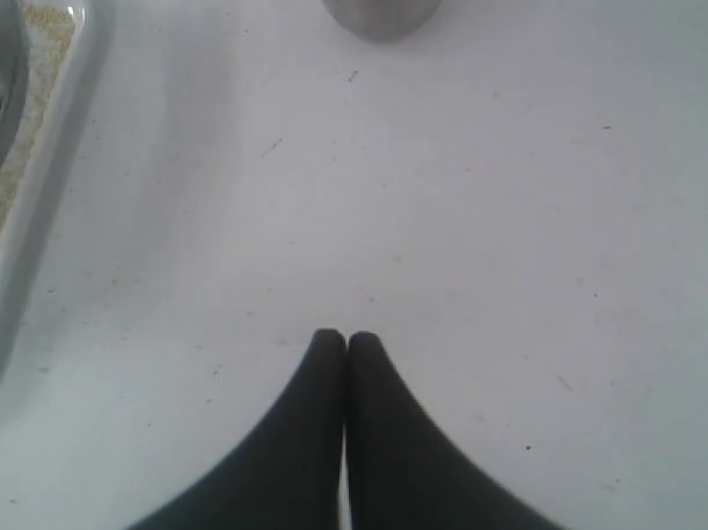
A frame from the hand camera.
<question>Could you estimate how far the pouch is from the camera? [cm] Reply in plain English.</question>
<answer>I can't tell, because I don't see any pouch.</answer>
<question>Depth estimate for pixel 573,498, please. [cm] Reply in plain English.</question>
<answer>About 25.4 cm from the camera.</answer>
